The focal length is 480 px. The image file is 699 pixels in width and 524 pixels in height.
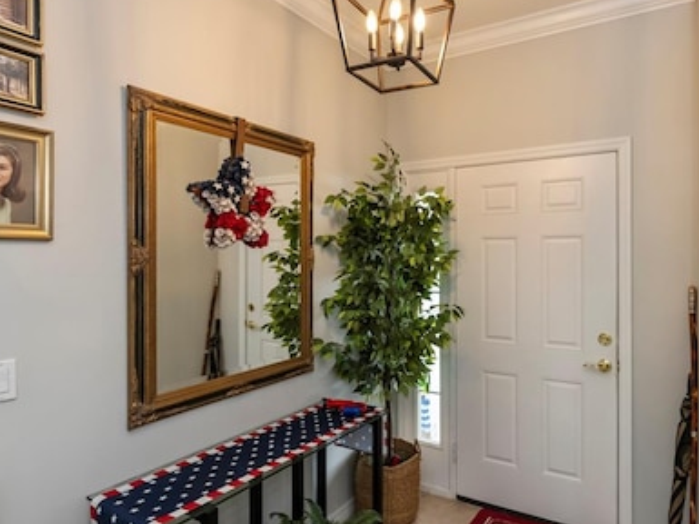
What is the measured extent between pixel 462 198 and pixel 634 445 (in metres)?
1.61

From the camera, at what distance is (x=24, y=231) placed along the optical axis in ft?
4.99

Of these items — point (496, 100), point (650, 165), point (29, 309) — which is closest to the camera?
point (29, 309)

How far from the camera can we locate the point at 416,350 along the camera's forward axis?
253 centimetres

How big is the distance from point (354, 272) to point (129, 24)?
141 centimetres

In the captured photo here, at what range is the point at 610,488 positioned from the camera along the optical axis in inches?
92.0

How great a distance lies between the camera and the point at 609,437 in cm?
234

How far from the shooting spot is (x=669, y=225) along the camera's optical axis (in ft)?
7.18

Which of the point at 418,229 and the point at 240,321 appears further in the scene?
the point at 418,229

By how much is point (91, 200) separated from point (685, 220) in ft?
8.12

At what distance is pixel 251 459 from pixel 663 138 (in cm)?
235

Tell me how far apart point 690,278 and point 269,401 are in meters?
2.07

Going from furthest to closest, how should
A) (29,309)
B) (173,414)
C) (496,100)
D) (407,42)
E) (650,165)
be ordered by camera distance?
(496,100) → (650,165) → (173,414) → (29,309) → (407,42)

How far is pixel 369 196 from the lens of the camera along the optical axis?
2.80 m

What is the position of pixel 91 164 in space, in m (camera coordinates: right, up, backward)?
(-0.81, 0.31, -1.68)

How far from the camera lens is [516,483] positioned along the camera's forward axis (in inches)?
104

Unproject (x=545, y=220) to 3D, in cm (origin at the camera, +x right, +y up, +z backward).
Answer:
(108, 23, -254)

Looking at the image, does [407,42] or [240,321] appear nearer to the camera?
[407,42]

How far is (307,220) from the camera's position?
247 cm

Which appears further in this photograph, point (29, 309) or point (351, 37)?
point (351, 37)

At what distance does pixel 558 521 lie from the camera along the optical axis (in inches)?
98.2

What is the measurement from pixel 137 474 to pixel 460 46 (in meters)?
2.65

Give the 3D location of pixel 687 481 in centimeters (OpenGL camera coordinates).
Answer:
(158, -102, -205)
